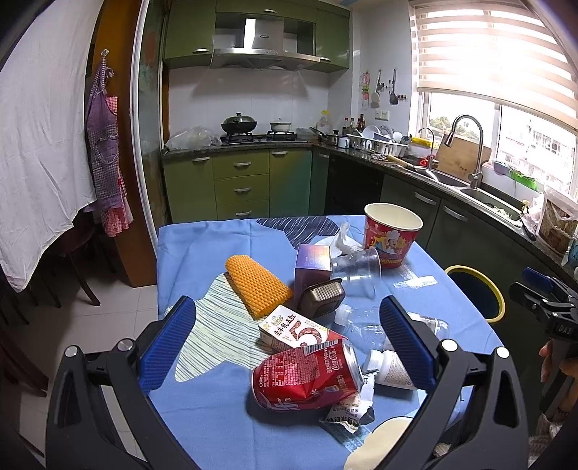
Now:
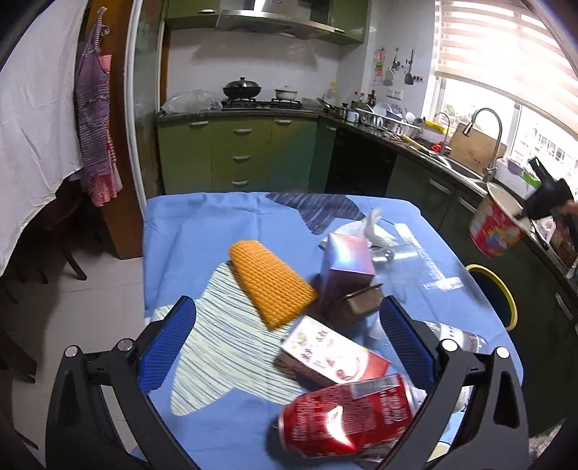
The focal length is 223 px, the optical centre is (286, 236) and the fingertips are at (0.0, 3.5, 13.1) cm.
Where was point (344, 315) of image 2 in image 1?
[309, 303]
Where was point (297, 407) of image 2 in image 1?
[264, 363]
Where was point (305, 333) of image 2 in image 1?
[277, 317]
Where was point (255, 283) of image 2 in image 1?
[244, 285]
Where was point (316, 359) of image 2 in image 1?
[285, 335]
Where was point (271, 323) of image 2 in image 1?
[256, 314]
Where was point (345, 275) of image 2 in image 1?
[308, 272]
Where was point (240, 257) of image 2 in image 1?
[233, 267]
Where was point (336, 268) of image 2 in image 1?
[300, 267]
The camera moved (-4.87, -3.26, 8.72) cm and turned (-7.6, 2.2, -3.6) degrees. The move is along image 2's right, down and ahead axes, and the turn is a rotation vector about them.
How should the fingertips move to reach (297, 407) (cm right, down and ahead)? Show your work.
In image 1: (264, 363)
Lens distortion: too large to triangulate
Depth by eye ≈ 14.2 cm
Right of the camera ≈ 0.9 cm
Down from the camera ≈ 13.9 cm
Offset = (right, down, depth) - fingertips = (0.9, 13.9, 14.2) - (0.0, 3.5, 13.1) = (0.9, 10.4, 1.1) cm
If I closed now, would that point be between the fingertips? no
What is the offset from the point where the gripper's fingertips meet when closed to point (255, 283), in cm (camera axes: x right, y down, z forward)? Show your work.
In image 1: (244, 285)
Lens distortion: small
Without the rotation = (244, 285) rotated by (7.6, -2.2, 3.6) degrees = (234, 252)
Shift in y = 252 - 283 = -31 px
Pixels from centre = 252 - 236 = 16 px
Depth = (focal length · move down - pixels from centre · move ahead) / shift = (223 · (-3.26) - 16 · 8.72) / (-31) = (-726.98 - 139.52) / (-31) = -866.5 / (-31) = 28.0 cm
Right of the camera = (x - centre x) · depth / focal length = (255 - 286) · 28.0 / 223 = -3.9 cm
Down from the camera = (y - centre y) · depth / focal length = (283 - 236) · 28.0 / 223 = 5.9 cm
Offset = (right, down, depth) - fingertips = (-3.9, 5.9, 28.0) - (0.0, 3.5, 13.1) = (-3.9, 2.4, 14.9) cm
If I closed now, would that point be between the fingertips? no
